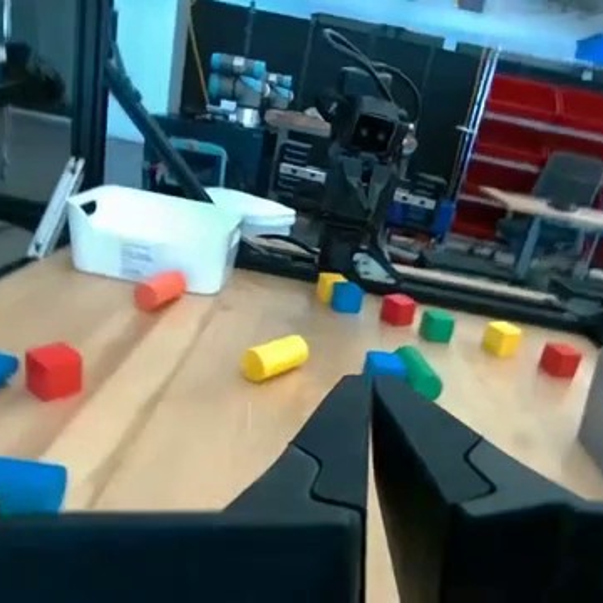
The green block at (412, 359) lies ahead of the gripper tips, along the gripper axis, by 36cm.
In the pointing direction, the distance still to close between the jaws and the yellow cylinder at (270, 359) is 33cm.
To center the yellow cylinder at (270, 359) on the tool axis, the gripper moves 4cm left and 15cm down.
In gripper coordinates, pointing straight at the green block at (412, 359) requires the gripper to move down.
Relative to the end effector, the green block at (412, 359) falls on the right.
